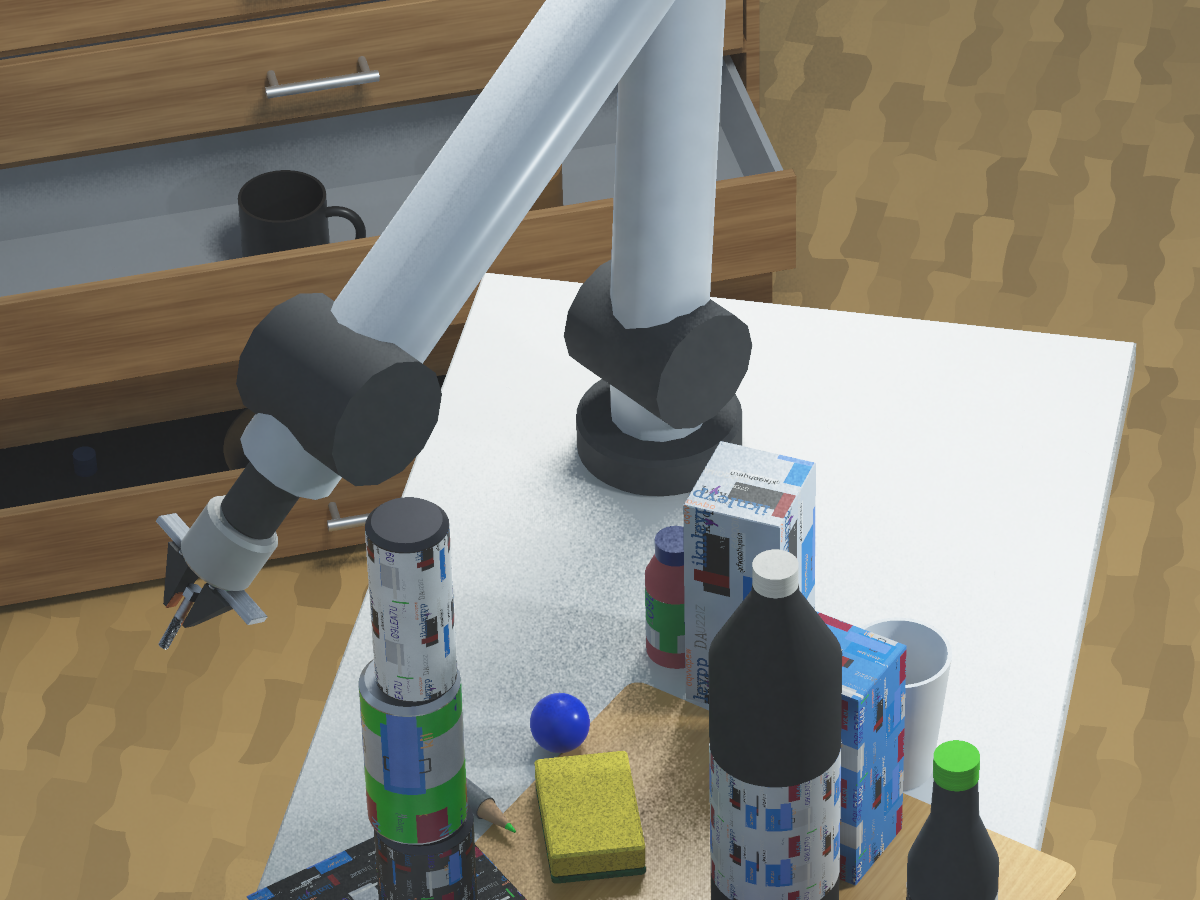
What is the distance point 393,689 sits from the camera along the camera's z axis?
123.48 inches

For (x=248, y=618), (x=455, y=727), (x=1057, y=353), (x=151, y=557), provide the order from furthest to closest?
(x=151, y=557) → (x=1057, y=353) → (x=248, y=618) → (x=455, y=727)

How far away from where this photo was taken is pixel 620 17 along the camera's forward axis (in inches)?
134.58

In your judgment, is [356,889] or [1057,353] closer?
[356,889]

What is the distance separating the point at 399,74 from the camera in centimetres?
468.9

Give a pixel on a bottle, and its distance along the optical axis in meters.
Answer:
[953, 834], 3.172 meters

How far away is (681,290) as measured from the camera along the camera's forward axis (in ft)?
11.918

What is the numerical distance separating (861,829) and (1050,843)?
3.712ft

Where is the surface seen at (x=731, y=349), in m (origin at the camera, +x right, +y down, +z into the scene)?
(0.098, -0.075, 3.679)

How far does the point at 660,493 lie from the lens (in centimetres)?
371.3

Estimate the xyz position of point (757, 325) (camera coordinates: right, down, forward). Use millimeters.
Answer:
(124, -98, 3880)

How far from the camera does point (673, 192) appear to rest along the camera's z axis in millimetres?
3576

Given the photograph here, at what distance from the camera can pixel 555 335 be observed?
387.6cm

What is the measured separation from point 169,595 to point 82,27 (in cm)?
122.3

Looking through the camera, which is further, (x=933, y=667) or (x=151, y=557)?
(x=151, y=557)

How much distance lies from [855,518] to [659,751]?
29.6 cm

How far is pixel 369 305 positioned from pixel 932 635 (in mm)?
458

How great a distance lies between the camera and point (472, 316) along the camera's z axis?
389.7 cm
